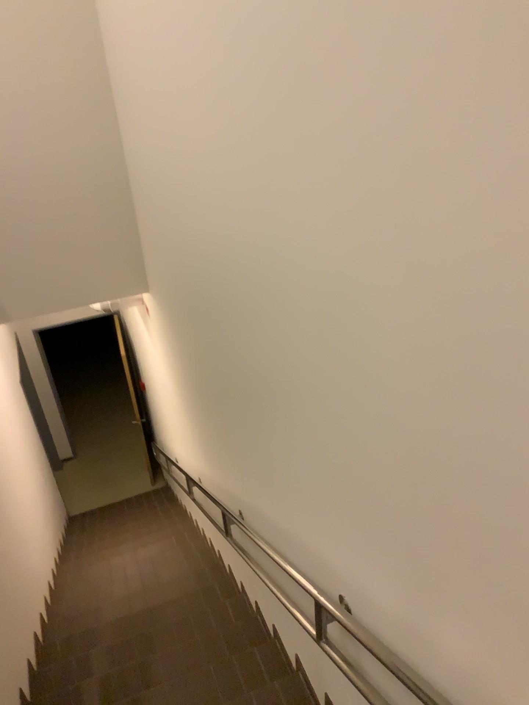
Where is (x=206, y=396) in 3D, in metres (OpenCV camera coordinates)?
(-0.28, 0.25, 2.86)

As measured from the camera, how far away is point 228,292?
200 centimetres

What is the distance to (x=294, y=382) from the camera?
1561 mm

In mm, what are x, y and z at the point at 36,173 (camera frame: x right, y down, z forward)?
(-1304, -983, 3365)

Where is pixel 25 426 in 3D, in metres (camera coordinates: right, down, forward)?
(-1.99, 0.69, 4.91)

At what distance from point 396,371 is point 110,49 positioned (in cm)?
259

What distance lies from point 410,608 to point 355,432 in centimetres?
38

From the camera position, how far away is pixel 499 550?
86cm

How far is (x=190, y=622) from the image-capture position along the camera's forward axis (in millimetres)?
3180

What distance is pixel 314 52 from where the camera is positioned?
1.00 m

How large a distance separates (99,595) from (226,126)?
3.38 meters

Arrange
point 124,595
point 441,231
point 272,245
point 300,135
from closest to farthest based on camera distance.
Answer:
point 441,231, point 300,135, point 272,245, point 124,595

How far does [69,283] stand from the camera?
3775mm

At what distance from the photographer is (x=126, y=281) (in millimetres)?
3893

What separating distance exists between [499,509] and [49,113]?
3.23 meters

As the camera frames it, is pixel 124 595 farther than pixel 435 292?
Yes

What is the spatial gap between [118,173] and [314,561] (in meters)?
2.65

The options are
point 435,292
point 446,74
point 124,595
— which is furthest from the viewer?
point 124,595

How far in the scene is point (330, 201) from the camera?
110cm

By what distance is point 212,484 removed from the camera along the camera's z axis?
3414mm

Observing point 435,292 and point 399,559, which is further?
point 399,559

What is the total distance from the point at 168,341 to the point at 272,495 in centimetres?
209

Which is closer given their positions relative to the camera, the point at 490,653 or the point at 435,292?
the point at 435,292
